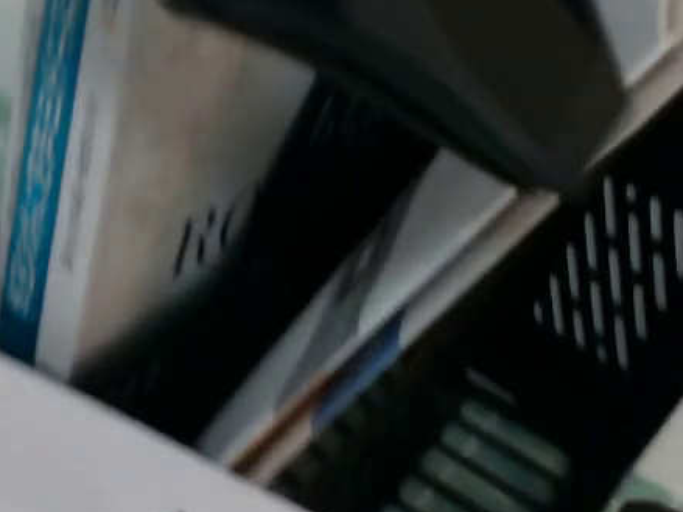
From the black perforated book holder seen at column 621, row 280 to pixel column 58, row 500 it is 13 in.
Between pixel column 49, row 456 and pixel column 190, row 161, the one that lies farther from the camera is pixel column 190, row 161.
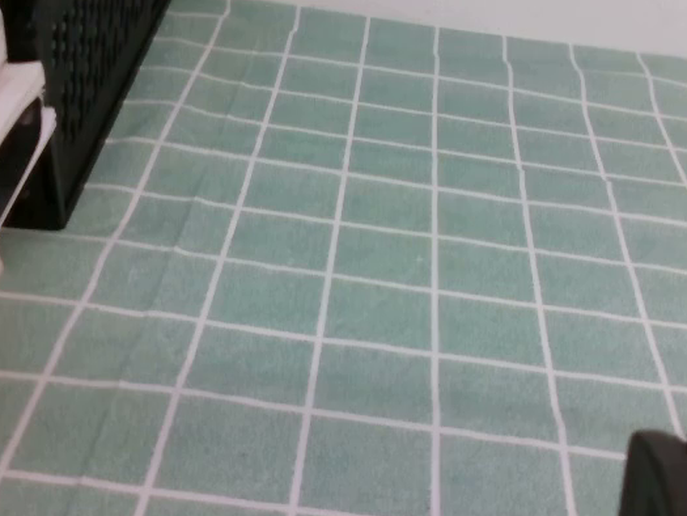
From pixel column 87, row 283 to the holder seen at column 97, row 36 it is 5 in.
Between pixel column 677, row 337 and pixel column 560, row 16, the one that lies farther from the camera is pixel column 560, row 16.
